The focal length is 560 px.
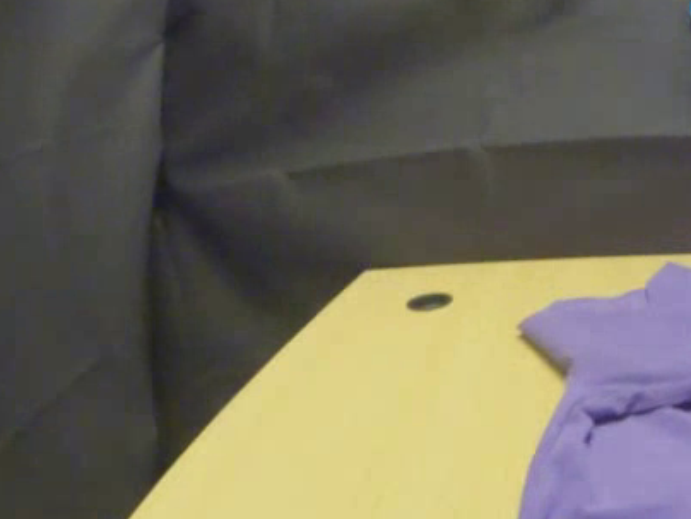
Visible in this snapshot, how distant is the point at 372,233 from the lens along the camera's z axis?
90.8cm

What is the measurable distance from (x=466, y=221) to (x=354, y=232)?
0.196 metres

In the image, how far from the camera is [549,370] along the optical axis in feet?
1.440

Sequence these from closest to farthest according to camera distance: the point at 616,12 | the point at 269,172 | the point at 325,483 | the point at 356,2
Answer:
the point at 325,483, the point at 616,12, the point at 356,2, the point at 269,172

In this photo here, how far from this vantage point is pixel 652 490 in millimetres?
253

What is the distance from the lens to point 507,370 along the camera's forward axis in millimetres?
455

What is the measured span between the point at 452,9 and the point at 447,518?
0.767 metres

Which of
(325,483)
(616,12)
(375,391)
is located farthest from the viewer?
(616,12)

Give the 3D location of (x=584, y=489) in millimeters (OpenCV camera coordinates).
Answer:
(132, 156, 275)

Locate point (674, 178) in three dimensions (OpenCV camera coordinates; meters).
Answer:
(0.440, -0.142, 0.653)

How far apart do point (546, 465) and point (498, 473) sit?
3.5 centimetres

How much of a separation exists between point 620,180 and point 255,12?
29.53 inches

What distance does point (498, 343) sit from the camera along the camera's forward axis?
51.6 centimetres

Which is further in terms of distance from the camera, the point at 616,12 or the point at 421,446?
the point at 616,12

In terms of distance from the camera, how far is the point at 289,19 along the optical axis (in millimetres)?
904

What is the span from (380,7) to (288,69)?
0.193m

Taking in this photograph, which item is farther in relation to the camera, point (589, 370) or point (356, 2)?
point (356, 2)

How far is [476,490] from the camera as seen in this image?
1.022ft

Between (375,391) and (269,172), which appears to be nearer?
(375,391)

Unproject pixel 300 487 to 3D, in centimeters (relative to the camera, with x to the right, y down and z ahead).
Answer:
(-4.7, 17.5, 36.9)

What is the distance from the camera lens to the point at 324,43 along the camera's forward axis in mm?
879

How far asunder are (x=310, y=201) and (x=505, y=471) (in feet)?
2.302

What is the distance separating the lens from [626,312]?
0.478 meters
